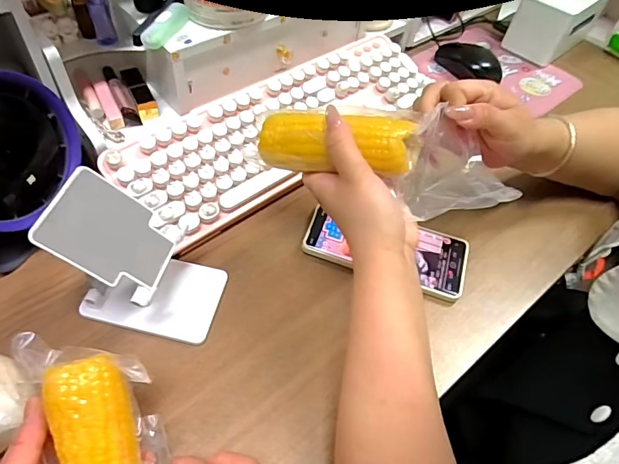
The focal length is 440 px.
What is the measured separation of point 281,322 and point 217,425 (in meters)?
0.104

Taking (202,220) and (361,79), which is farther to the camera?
(361,79)

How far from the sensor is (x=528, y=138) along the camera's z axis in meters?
0.404

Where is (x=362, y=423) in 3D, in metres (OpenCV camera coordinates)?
(0.035, 0.127, 0.295)

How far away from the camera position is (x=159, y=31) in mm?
442

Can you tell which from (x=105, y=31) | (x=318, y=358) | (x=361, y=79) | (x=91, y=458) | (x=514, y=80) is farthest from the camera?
(x=514, y=80)

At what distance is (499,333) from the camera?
16.99 inches

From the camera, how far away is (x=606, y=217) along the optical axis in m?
0.539

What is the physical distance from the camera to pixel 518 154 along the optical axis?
16.06 inches

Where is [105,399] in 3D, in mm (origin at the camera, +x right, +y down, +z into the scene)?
(-129, 106, 269)

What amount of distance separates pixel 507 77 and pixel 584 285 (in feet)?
1.221

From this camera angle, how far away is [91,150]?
1.481 ft

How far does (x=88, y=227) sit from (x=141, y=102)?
20.0 centimetres

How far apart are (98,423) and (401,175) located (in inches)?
10.55

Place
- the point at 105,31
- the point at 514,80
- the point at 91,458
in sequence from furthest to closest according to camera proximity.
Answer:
the point at 514,80, the point at 105,31, the point at 91,458

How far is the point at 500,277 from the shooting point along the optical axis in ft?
1.531

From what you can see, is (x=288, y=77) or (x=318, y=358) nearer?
(x=318, y=358)

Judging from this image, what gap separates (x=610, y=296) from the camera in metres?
0.445

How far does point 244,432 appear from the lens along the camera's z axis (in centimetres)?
35.4

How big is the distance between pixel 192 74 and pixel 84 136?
5.23 inches

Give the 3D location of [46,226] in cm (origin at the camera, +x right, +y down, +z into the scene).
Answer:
(-19.5, -0.4, 31.4)

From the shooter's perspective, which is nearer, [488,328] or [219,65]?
[488,328]

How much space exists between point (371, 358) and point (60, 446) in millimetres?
205
